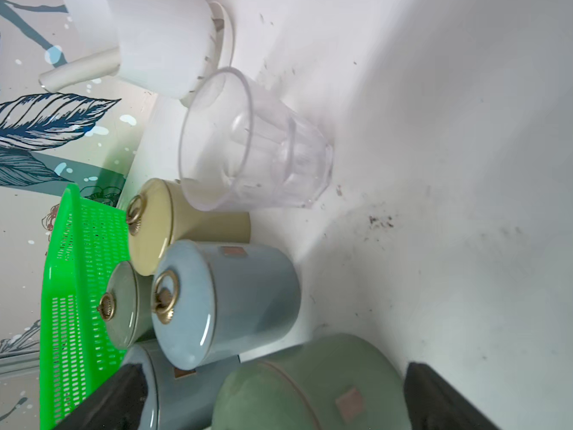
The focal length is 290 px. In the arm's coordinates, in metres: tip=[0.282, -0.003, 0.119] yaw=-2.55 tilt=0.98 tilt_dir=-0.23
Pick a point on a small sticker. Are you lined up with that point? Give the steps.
Small sticker: pixel (349, 402)
Spot straight below the gripper: (408, 332)
Gap right in the picture ≈ -0.006 m
Gap up in the picture ≈ -0.022 m
Picture right, in the arm's axes = (cos(yaw), sin(yaw)) = (cos(-2.55), sin(-2.55)) = (-0.830, -0.558)
Picture up, in the arm's axes = (-sin(yaw), cos(yaw)) = (0.558, -0.830)
Move = gap right · picture right + gap up · picture up = -0.006 · (-0.830, -0.558) + (-0.022) · (0.558, -0.830) = (-0.007, 0.022) m
Target = tip + move = (0.282, -0.003) + (-0.007, 0.022) = (0.275, 0.019) m
Distance to move = √((-0.007)² + 0.022²) = 0.023 m
Lined up (within 0.02 m)? 0.023 ≥ 0.02, so no
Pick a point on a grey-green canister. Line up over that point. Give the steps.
Grey-green canister: pixel (309, 410)
Spot straight below the gripper: (408, 332)
Gap right in the picture ≈ -0.011 m
Gap up in the picture ≈ -0.020 m
Picture right, in the arm's axes = (cos(yaw), sin(yaw)) = (cos(-2.55), sin(-2.55)) = (-0.830, -0.558)
Picture up, in the arm's axes = (-sin(yaw), cos(yaw)) = (0.558, -0.830)
Move = gap right · picture right + gap up · picture up = -0.011 · (-0.830, -0.558) + (-0.020) · (0.558, -0.830) = (-0.002, 0.023) m
Target = tip + move = (0.282, -0.003) + (-0.002, 0.023) = (0.280, 0.020) m
Distance to move = √((-0.002)² + 0.023²) = 0.023 m
Lined up before moving (within 0.02 m)? 0.023 ≥ 0.02, so no
